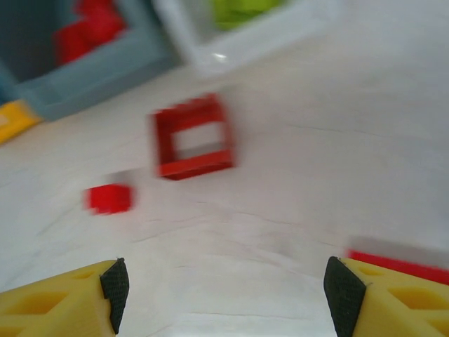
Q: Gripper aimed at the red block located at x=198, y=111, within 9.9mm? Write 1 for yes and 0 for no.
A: 0
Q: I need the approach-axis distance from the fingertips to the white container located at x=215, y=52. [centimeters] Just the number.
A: 17.0
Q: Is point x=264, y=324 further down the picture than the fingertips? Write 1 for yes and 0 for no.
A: 1
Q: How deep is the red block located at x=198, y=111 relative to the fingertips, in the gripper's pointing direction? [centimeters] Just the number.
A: 17.8
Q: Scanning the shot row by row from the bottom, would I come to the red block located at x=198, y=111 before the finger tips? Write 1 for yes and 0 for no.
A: 0
